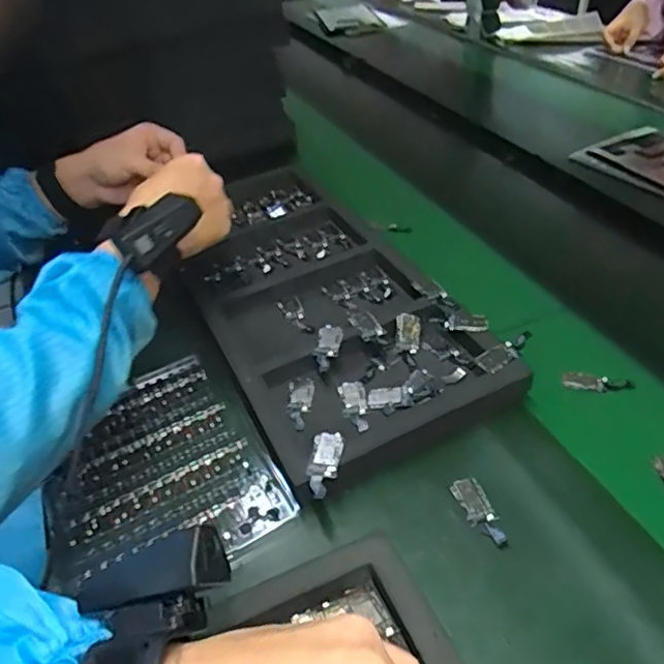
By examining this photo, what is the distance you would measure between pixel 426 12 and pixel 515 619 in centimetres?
180.4

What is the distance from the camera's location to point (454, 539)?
43.0cm

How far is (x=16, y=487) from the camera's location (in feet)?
1.25

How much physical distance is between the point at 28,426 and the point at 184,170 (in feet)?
0.91

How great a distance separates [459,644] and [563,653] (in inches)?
2.45

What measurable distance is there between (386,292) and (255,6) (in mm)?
455

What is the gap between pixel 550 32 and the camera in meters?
1.48

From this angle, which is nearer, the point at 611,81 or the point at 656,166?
the point at 656,166

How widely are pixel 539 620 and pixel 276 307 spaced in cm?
37.5

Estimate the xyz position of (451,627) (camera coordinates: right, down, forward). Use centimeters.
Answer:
(7.7, 19.0, 38.5)

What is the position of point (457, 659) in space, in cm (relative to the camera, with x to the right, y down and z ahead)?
(7.8, 20.2, 36.8)

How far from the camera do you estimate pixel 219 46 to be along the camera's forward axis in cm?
81.1

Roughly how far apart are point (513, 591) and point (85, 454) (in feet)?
1.18

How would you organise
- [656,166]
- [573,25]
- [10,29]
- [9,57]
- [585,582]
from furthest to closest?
[573,25] > [656,166] > [9,57] > [10,29] > [585,582]

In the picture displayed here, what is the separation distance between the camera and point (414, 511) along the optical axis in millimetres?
445

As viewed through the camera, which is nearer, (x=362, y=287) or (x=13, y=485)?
(x=13, y=485)

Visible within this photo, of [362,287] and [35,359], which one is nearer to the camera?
[35,359]

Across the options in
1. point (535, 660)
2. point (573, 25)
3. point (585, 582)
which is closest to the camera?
point (535, 660)

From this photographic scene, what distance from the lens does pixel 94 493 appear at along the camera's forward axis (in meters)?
0.48

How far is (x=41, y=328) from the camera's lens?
40.8cm

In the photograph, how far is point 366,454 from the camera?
45.7 cm

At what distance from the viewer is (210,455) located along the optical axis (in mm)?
504

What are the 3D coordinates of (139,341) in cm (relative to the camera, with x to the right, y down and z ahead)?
(-15.5, 0.8, 48.5)
